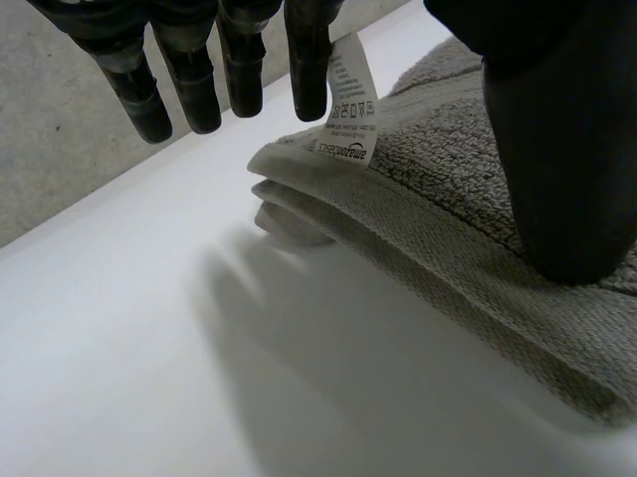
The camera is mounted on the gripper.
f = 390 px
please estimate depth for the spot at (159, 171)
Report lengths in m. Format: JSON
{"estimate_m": 0.571}
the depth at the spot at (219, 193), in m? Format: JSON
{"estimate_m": 0.473}
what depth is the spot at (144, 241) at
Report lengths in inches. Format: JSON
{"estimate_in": 17.6}
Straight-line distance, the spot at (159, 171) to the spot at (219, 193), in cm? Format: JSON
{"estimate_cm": 15.6}
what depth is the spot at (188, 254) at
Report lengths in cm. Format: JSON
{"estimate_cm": 40.5}
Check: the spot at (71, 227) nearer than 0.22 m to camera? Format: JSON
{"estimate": false}
